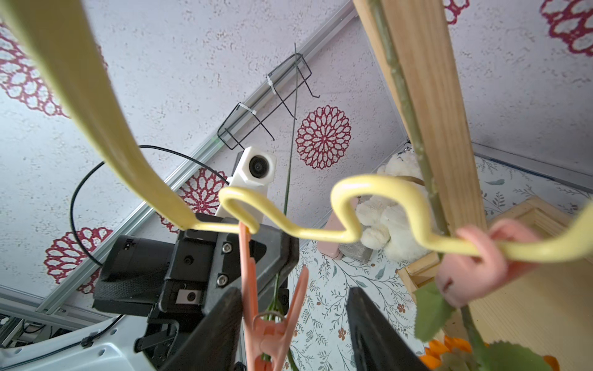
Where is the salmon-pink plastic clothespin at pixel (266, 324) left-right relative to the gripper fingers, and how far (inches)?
left by 0.5 inches
